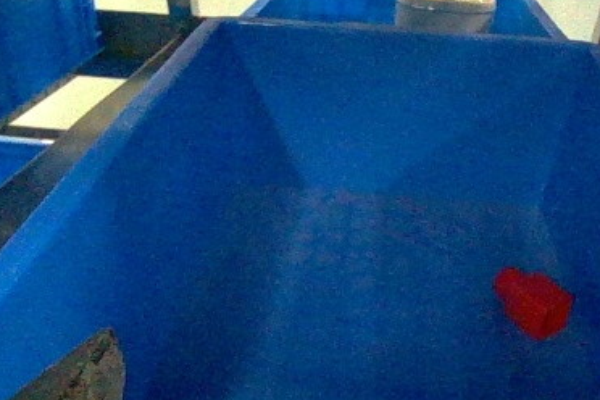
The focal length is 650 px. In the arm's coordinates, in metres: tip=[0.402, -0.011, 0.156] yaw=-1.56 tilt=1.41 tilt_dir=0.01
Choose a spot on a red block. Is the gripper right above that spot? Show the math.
Red block: at (534, 304)
Spot straight below the gripper: below the picture
Offset right in the picture ~ 0.142 m
Offset up in the picture ~ 0.267 m
Picture right, in the arm's axes = (cos(yaw), sin(yaw)) = (cos(-1.56), sin(-1.56)) = (0.011, -1.000)
Picture up, in the arm's axes = (-sin(yaw), cos(yaw)) = (1.000, 0.011)
Move = offset right * picture right + offset up * picture up = 0.142 * (0.011, -1.000) + 0.267 * (1.000, 0.011) = (0.269, -0.139) m
Target = tip + move = (0.402, -0.011) + (0.269, -0.139) = (0.671, -0.150) m
Length of the move = sqrt(0.269**2 + (-0.139)**2) = 0.303 m
Lined up (within 0.02 m)? 0.303 >= 0.02, so no
